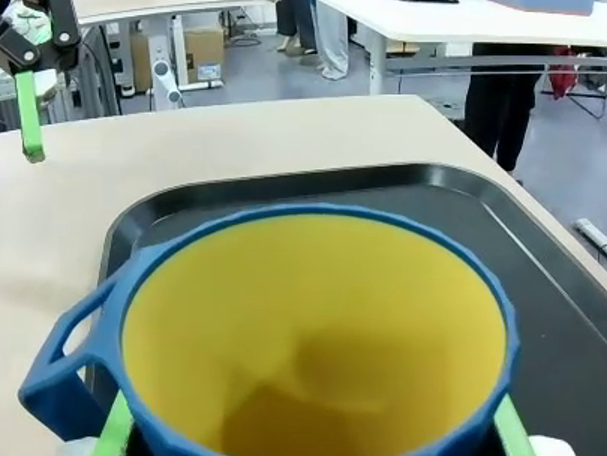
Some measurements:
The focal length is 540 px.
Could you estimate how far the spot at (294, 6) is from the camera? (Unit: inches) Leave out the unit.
140.1
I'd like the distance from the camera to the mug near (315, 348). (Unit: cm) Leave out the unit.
14.0
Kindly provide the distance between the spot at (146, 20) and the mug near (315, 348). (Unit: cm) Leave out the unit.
129.7
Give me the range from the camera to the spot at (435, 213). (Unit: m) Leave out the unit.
0.354
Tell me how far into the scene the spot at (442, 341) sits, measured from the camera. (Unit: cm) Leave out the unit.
11.9
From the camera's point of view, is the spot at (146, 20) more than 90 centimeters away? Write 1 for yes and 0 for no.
1
